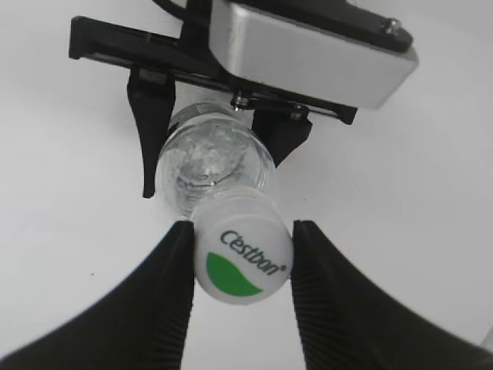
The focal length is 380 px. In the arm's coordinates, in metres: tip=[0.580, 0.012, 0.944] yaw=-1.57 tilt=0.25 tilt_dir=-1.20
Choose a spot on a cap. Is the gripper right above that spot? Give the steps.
Cap: pixel (242, 260)
Where the gripper would land: (244, 250)
Gap right in the image ~ -0.002 m
Gap up in the image ~ -0.001 m
Image right, in the arm's axes = (cos(yaw), sin(yaw)) = (cos(-1.57), sin(-1.57)) = (0.001, -1.000)
Image up, in the arm's axes = (-sin(yaw), cos(yaw)) = (1.000, 0.001)
Move = gap right * image right + gap up * image up = -0.002 * (0.001, -1.000) + (-0.001) * (1.000, 0.001) = (-0.001, 0.002) m
Target = tip + move = (0.580, 0.012) + (-0.001, 0.002) = (0.579, 0.014) m
Length of the move = sqrt((-0.001)**2 + 0.002**2) = 0.002 m
Lined up (within 0.02 m)? 0.002 < 0.02, so yes
